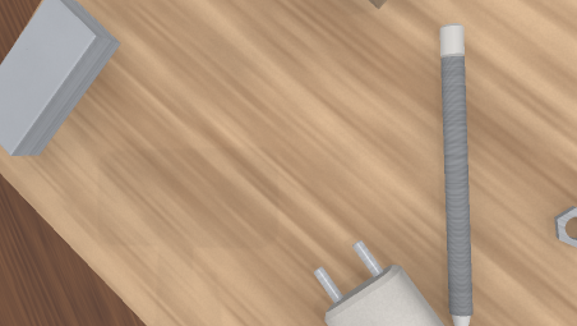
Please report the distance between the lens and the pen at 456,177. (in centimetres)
Roughly 21.9 cm from the viewpoint.
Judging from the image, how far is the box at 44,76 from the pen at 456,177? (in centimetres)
Best guess: 18.0 cm.
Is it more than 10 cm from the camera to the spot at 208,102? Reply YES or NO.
YES.
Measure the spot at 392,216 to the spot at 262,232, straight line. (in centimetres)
Close to 5.5 cm.
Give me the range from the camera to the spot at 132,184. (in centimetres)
26.6 cm, roughly.
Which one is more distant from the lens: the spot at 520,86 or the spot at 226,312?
The spot at 226,312 is the farther one.
